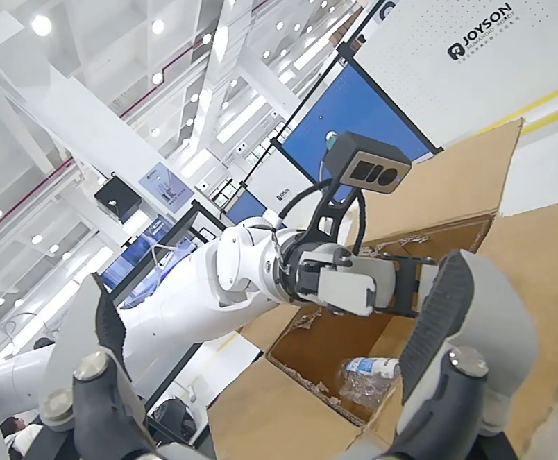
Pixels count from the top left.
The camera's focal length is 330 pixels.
- what depth is the surface at x=457, y=378 at
Roughly is fine.
- 7 cm.
- Which is closest to the camera between the surface at x=414, y=84 and the surface at x=407, y=0?
- The surface at x=407, y=0.
- Based on this photo, what's the distance between the surface at x=457, y=378 and the surface at x=85, y=193? Roughly is fine.
- 641 cm.
